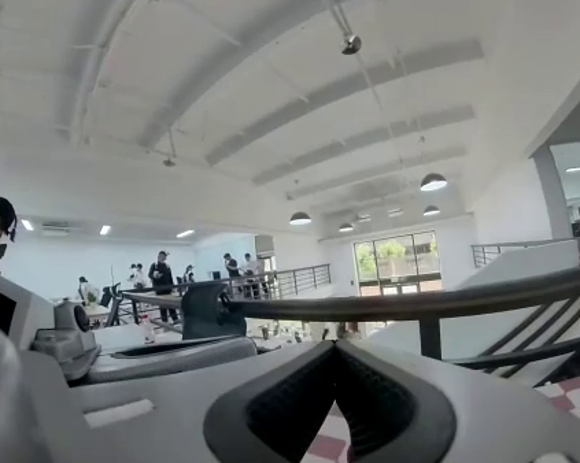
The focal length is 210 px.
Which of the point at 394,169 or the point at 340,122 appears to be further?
the point at 394,169

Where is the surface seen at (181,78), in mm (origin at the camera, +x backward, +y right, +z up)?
(-2304, -1487, 1942)

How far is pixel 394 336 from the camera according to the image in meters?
1.68

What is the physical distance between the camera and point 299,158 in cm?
458.0

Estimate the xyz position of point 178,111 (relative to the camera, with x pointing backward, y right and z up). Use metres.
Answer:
(-2.762, -1.691, 1.727)

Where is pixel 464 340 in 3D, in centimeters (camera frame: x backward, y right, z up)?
(-128.6, 148.4, -98.7)

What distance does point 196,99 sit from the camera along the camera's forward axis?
8.546 ft

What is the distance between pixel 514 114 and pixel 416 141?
6.876 feet

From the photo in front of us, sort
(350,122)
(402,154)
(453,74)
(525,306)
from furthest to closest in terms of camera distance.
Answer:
(402,154) > (350,122) > (453,74) > (525,306)

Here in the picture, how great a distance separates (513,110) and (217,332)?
366.6 centimetres

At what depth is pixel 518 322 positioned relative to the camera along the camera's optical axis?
1049mm

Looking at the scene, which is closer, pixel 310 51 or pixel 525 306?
pixel 525 306

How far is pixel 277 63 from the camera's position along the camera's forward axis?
2.38m

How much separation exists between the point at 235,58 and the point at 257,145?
2011 millimetres

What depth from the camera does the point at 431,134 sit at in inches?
127.78

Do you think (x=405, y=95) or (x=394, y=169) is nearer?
(x=405, y=95)

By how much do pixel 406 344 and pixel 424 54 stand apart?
3.61m

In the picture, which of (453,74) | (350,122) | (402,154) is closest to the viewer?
(453,74)

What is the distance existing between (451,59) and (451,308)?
333.7 centimetres

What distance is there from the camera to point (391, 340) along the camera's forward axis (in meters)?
1.68

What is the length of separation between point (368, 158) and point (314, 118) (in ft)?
5.40

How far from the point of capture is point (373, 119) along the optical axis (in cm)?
330.1

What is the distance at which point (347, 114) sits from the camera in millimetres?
3238
